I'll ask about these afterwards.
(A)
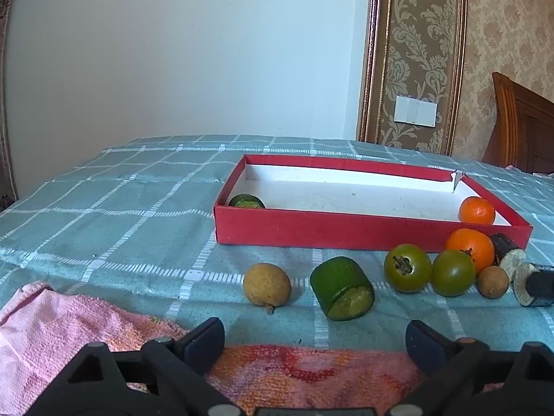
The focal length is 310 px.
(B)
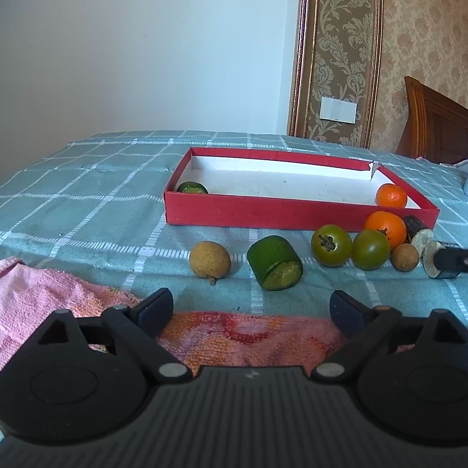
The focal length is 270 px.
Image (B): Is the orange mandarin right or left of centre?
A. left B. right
B.
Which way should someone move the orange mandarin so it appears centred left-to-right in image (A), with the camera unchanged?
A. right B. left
B.
